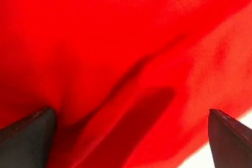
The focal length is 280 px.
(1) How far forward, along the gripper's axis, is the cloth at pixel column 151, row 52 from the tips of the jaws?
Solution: The along-axis distance from the fingertips to the cloth at pixel column 151, row 52 works out to 0.026 meters.
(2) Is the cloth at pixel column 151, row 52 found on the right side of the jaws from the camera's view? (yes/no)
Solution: Yes
